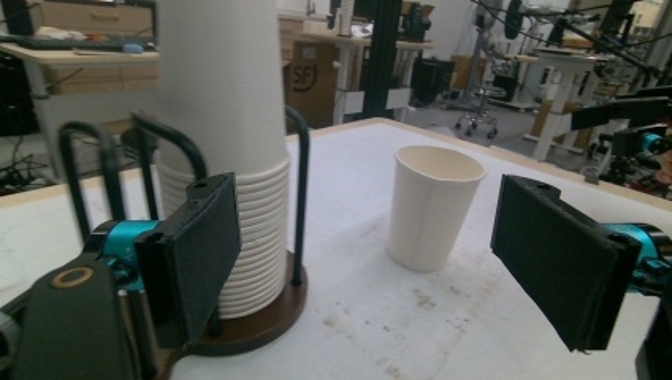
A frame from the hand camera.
With the gripper opened to 3 centimetres, will the cup @ (419,241) fit between the fingers?
a: No b: Yes
Answer: a
How much distance separates the camera from the cup @ (419,241)?
a: 27.5 centimetres b: 53.3 centimetres
Answer: a
What would the cup @ (419,241) measure tip to tip?
a: 35.3 centimetres b: 10.9 centimetres c: 6.0 centimetres d: 19.6 centimetres
Answer: b
